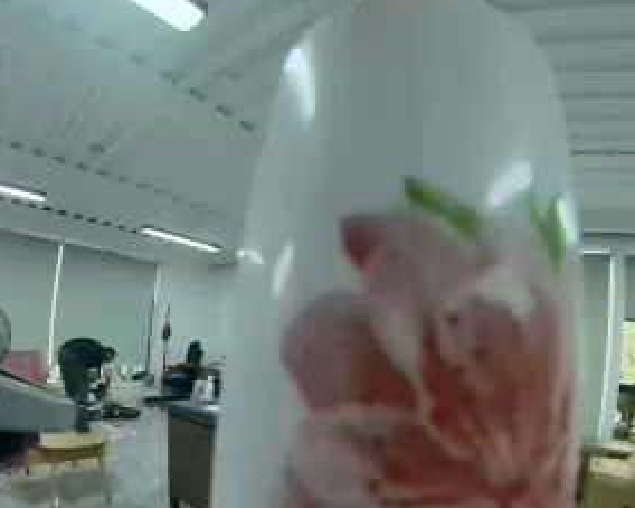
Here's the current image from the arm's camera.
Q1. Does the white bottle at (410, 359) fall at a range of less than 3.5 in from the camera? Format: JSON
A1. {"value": true}

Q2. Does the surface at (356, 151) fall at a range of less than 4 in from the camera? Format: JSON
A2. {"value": true}

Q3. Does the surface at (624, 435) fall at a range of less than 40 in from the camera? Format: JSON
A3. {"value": false}

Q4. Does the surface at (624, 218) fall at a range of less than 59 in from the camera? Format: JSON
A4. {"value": false}

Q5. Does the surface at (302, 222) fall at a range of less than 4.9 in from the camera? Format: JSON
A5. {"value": true}

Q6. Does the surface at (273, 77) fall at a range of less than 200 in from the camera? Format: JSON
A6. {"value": true}

